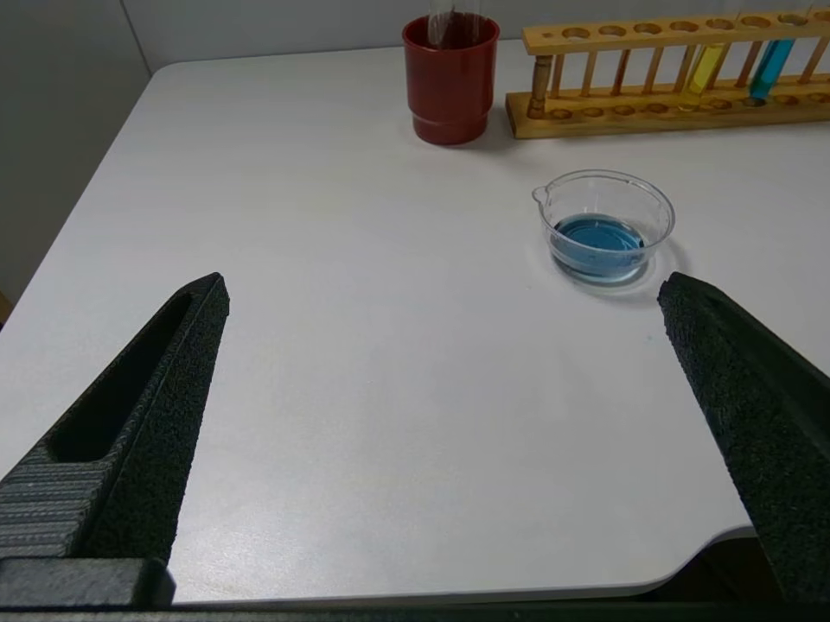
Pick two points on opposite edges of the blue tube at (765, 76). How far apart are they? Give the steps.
Physical size ≈ 5.3 cm
Opposite edges: (757, 97), (782, 39)
Apparent size = sqrt((782 - 757)^2 + (97 - 39)^2) = 63 px
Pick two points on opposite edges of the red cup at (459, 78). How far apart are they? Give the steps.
Physical size ≈ 7.4 cm
Opposite edges: (407, 83), (494, 75)
Apparent size = sqrt((494 - 407)^2 + (83 - 75)^2) = 87 px
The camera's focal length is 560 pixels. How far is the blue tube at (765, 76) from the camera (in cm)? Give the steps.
Depth = focal length * physical size / apparent size = 560 * 5.3 / 63 = 47.1 cm
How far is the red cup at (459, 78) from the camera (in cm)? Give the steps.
Depth = focal length * physical size / apparent size = 560 * 7.4 / 87 = 47.6 cm
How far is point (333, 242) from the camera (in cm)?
42.9
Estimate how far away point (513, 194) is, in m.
0.456
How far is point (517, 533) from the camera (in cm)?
27.1
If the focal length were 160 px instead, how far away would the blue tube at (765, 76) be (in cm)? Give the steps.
Depth = focal length * physical size / apparent size = 160 * 5.3 / 63 = 13.5 cm
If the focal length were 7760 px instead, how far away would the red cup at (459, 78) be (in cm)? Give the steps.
Depth = focal length * physical size / apparent size = 7760 * 7.4 / 87 = 660.0 cm
